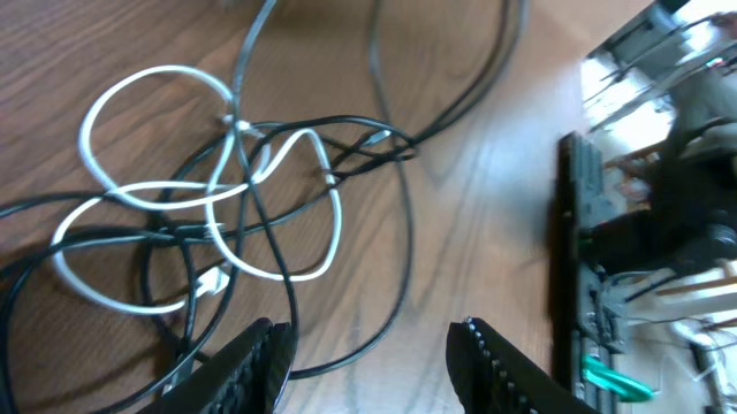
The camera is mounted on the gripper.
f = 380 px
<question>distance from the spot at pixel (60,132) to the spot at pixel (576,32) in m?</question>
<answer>about 0.878 m</answer>
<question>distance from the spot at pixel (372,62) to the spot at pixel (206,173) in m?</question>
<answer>about 0.230 m</answer>
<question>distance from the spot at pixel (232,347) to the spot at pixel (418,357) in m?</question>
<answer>about 0.235 m</answer>
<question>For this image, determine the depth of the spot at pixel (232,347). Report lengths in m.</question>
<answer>about 0.077 m</answer>
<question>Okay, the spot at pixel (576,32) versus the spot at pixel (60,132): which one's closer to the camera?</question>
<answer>the spot at pixel (60,132)</answer>
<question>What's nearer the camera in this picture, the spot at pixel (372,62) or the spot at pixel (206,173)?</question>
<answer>the spot at pixel (206,173)</answer>
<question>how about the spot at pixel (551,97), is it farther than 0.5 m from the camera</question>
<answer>yes</answer>
